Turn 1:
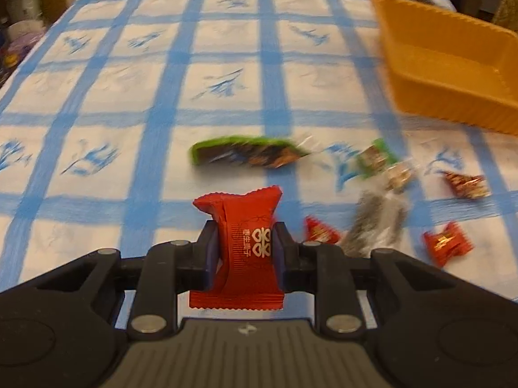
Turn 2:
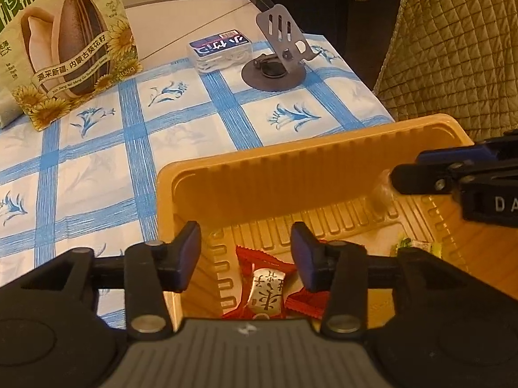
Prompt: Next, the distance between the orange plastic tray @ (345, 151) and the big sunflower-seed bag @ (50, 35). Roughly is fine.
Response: ~37 centimeters

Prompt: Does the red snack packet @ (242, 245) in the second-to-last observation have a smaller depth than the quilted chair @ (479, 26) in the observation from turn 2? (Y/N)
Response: Y

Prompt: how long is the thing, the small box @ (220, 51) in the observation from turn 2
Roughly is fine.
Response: ~9 centimeters

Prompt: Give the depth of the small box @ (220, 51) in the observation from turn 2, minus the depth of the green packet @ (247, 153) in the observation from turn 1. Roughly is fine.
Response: 17 centimeters

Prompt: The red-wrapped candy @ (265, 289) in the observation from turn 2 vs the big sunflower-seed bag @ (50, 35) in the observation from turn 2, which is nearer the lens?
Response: the red-wrapped candy

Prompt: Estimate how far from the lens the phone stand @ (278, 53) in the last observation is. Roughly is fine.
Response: ~39 centimeters

